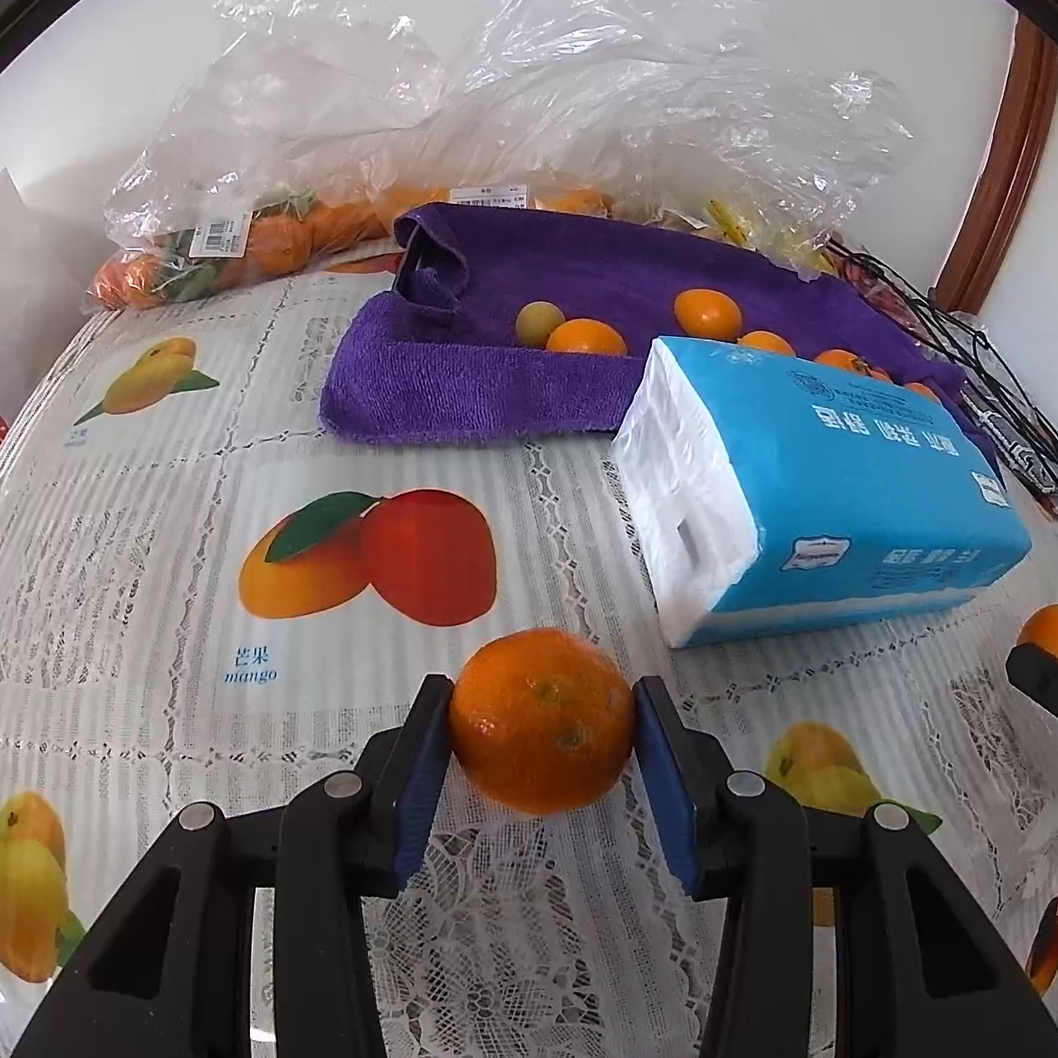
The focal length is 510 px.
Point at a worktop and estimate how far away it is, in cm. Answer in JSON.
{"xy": [141, 565], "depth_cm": 13.2}
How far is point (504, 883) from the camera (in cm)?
10.2
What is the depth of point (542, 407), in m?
0.173
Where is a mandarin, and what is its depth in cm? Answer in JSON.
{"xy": [542, 719], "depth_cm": 9.3}
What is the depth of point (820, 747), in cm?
13.1
